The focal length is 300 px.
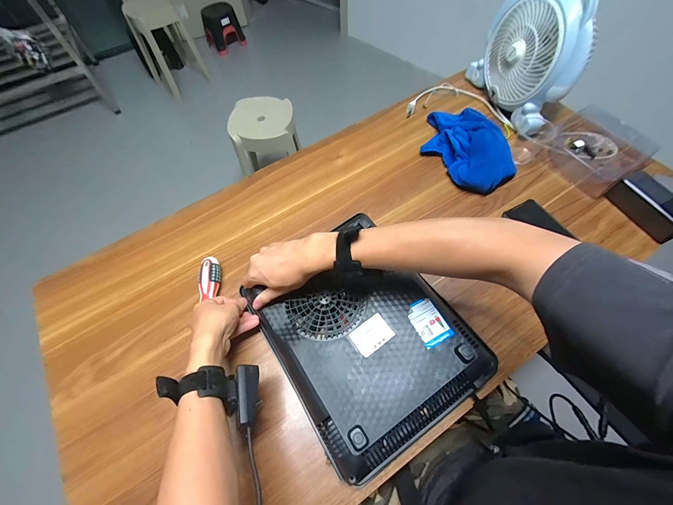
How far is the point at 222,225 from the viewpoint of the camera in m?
0.60

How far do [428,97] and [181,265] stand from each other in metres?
0.72

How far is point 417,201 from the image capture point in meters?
0.61

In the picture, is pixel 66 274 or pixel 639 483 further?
pixel 66 274

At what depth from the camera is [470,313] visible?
19.23 inches

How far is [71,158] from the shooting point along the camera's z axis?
6.396 feet

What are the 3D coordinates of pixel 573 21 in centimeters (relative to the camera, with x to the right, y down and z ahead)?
(44.3, -43.1, 55.7)

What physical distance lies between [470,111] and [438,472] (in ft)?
2.34

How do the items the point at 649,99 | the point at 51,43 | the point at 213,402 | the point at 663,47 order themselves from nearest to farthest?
the point at 213,402, the point at 663,47, the point at 649,99, the point at 51,43

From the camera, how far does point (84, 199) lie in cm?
203.4

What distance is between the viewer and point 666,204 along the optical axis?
50.2cm

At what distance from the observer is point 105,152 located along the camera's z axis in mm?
2018

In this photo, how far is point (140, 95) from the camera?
6.463 feet

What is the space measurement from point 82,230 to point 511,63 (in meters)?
2.57

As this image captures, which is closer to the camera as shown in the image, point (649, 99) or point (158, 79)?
point (649, 99)

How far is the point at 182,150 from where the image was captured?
7.114 ft

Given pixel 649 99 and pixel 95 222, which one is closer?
pixel 649 99

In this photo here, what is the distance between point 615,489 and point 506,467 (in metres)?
0.13

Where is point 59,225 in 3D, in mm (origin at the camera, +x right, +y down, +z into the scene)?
(-1863, -179, 2001)

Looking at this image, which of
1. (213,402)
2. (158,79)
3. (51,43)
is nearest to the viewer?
(213,402)

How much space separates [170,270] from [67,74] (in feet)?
6.66

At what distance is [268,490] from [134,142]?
93.11 inches

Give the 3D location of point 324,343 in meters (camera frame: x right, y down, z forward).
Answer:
(-0.017, 0.131, 0.430)
